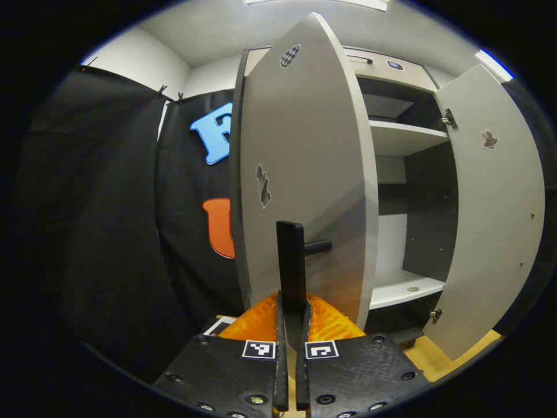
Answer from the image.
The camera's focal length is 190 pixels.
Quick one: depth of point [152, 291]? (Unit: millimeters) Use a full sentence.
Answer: Point [152, 291] sits 625 millimeters from the camera.
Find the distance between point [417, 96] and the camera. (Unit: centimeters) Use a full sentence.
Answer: The depth of point [417, 96] is 28.5 centimeters.
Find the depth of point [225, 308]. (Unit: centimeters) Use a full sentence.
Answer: Point [225, 308] sits 75.1 centimeters from the camera.
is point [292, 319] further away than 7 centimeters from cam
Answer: Yes.
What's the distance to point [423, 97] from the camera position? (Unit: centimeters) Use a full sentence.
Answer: Point [423, 97] is at a depth of 27.7 centimeters.
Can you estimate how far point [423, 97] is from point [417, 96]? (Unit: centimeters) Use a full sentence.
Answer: Point [417, 96] and point [423, 97] are 1.7 centimeters apart.
